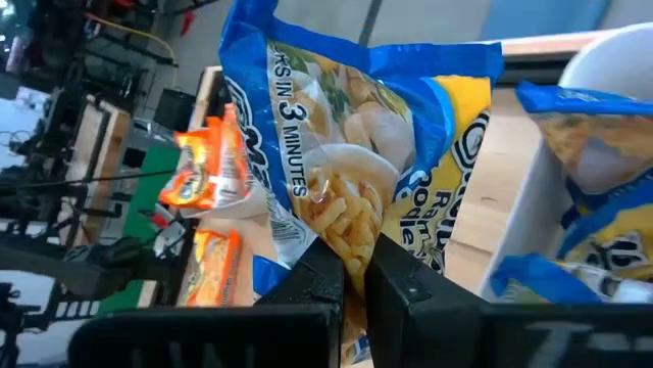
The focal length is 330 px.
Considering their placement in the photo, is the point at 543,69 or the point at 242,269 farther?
the point at 242,269

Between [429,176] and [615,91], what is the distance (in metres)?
0.135

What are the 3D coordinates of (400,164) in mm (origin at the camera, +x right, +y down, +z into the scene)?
(22, -5, 95)

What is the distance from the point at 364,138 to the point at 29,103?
169.12 inches

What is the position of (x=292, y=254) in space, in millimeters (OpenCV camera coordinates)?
(-9, 19, 90)

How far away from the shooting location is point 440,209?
0.106m

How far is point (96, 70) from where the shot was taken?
3.677m

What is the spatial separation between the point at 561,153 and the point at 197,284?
0.501 meters

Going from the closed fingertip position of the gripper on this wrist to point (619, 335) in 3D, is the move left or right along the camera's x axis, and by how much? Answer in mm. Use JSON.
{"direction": "right", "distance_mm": 22}

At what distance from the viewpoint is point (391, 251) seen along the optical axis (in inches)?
3.17

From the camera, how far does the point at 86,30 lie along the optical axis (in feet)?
11.696

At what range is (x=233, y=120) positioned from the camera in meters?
0.359

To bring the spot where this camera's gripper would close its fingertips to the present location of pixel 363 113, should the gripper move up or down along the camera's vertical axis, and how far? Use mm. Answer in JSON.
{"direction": "up", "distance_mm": 37}

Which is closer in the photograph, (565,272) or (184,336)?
(184,336)

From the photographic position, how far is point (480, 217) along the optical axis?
0.261 metres

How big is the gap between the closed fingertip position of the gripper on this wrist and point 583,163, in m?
0.123

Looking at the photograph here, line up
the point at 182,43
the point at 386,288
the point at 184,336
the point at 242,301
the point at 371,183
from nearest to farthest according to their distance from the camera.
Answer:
the point at 184,336 → the point at 386,288 → the point at 371,183 → the point at 242,301 → the point at 182,43

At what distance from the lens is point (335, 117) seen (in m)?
0.088

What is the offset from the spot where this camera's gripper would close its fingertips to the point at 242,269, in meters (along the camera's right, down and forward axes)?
(-0.130, 0.109, 0.378)

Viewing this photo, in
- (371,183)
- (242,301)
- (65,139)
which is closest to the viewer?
(371,183)

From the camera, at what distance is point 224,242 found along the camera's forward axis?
48.8cm

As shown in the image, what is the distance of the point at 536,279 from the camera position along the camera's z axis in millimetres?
137

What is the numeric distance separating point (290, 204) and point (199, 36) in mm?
3709

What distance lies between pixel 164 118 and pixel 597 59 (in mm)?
2126

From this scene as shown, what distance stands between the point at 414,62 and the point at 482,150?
0.195 metres

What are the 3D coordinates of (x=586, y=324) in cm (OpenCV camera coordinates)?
(2.8, 1.5, 3.5)

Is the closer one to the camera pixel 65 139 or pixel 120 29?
pixel 65 139
